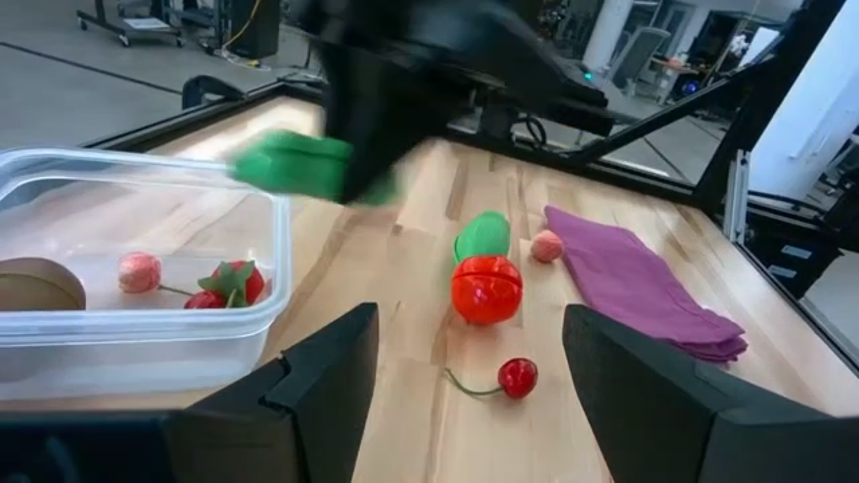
what sideways move puts the gripper in line with the brown ball at pixel (35, 285)? (Unit: cm) Use signs: + is left. Answer: 20.2
In the approach direction, what's the distance between the fingertips and the brown ball at pixel (35, 285)? (Unit: cm) Answer: 9.1
